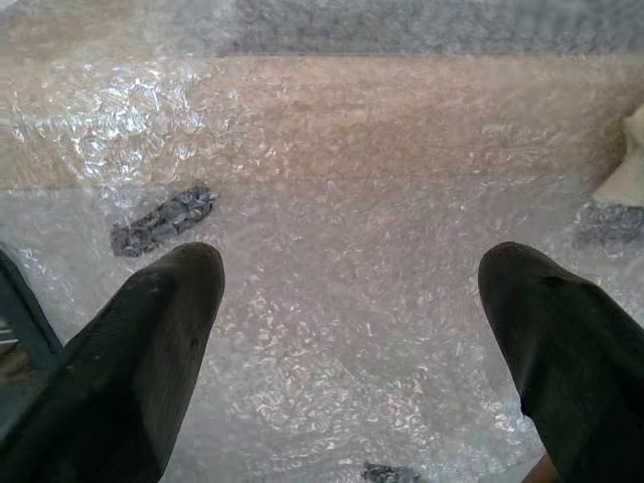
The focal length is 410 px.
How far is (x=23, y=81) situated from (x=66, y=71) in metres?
0.015

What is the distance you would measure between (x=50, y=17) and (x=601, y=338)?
0.206m

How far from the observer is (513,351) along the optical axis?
8.4cm

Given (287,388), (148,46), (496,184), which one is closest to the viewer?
(148,46)

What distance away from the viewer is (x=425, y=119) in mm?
170

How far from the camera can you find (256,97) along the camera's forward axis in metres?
0.159

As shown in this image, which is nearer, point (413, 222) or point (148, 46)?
point (148, 46)

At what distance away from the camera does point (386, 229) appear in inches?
7.57

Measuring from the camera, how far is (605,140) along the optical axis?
184mm

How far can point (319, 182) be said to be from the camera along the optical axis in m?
0.181

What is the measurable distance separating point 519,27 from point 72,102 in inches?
7.34

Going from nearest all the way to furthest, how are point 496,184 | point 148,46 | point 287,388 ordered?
1. point 148,46
2. point 496,184
3. point 287,388

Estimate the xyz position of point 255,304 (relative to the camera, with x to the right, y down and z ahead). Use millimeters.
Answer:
(-35, 31, 201)

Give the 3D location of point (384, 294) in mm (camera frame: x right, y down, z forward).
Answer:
(30, 27, 204)

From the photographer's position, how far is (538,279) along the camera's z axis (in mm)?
78

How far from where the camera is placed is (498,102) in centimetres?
16.9

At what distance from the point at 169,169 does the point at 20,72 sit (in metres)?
0.062

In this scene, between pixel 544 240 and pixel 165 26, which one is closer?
pixel 165 26

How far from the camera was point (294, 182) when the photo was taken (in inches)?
7.09

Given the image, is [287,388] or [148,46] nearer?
[148,46]

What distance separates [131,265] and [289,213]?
0.256 feet

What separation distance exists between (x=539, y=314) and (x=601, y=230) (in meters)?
0.164

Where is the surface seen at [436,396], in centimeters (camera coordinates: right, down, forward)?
(6.3, 8.9, 23.2)
